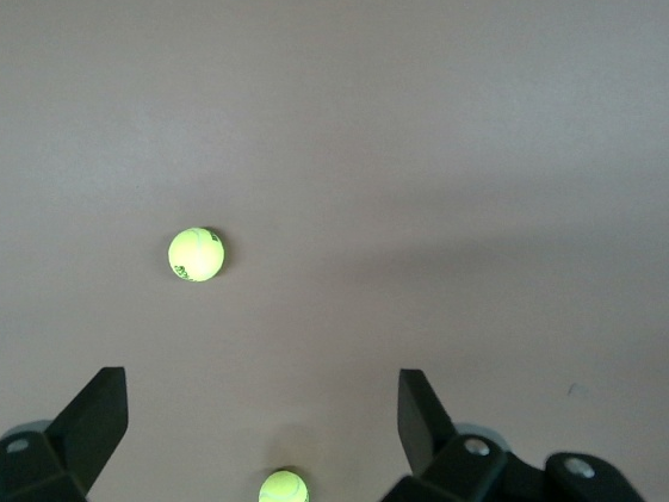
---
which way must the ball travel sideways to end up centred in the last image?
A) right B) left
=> A
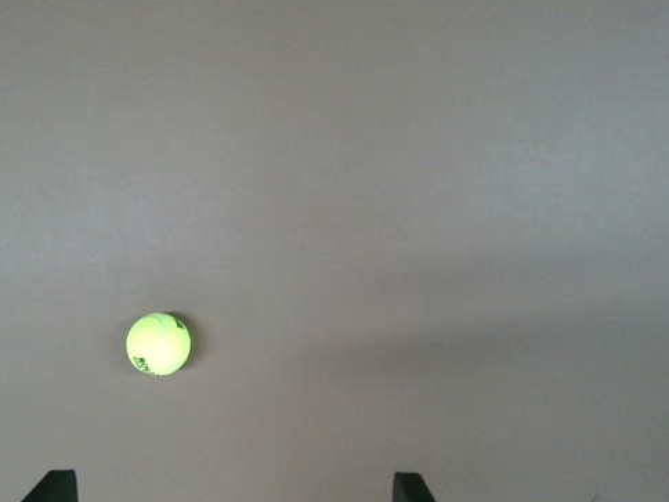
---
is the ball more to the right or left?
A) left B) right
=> A
